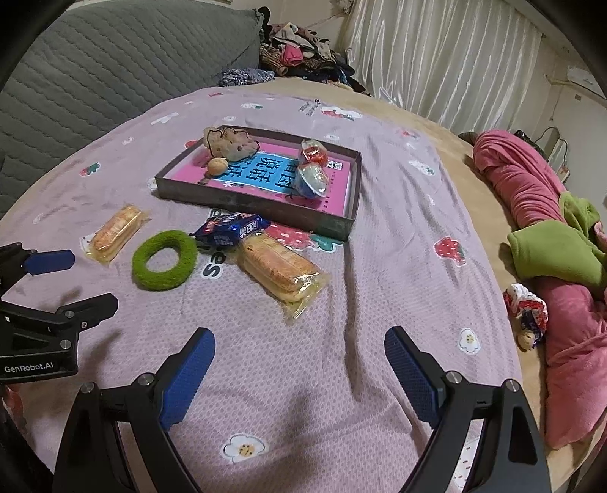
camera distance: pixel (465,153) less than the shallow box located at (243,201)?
No.
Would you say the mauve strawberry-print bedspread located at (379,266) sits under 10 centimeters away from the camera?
No.
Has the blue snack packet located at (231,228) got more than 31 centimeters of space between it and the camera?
No.
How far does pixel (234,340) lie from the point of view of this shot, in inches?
Close to 7.2 inches.
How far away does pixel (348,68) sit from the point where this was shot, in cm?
Close to 152.3 centimeters.
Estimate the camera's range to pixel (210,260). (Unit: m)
Around 0.240 meters.
